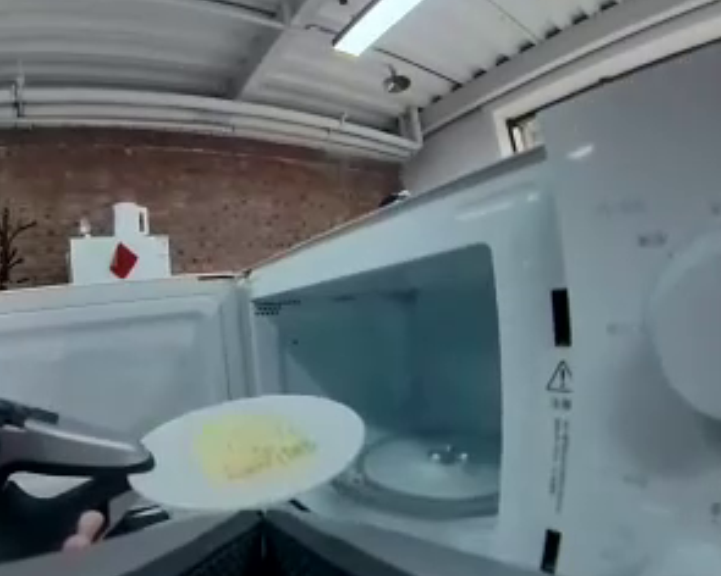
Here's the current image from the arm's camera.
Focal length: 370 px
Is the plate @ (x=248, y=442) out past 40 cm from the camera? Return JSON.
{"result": false}

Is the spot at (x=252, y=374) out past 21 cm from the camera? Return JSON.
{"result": true}

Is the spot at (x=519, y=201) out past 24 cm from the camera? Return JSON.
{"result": false}

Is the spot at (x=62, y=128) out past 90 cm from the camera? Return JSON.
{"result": true}

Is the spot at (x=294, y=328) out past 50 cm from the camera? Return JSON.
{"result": false}

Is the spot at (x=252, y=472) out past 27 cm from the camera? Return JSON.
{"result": false}

